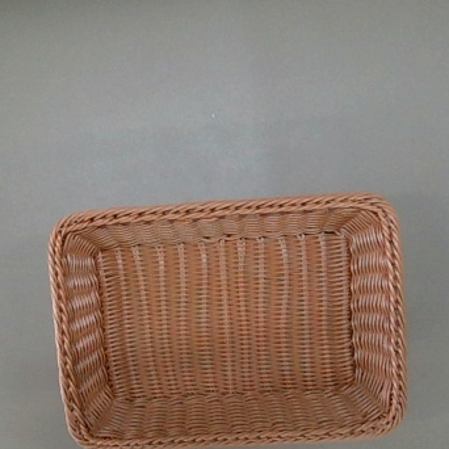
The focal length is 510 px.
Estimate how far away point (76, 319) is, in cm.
51.6
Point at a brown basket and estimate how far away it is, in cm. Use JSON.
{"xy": [218, 323], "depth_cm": 55.6}
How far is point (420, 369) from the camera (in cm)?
55.7
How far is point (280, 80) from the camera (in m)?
0.537
